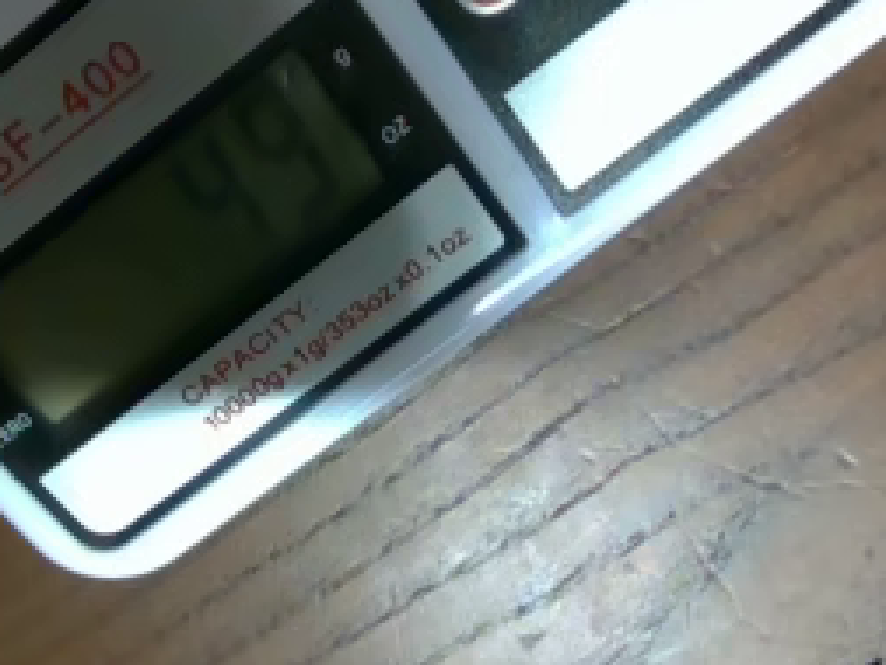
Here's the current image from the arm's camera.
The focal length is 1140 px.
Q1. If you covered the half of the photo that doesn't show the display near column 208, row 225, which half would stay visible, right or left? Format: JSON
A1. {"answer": "left"}

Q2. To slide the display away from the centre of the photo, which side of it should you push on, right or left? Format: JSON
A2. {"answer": "right"}

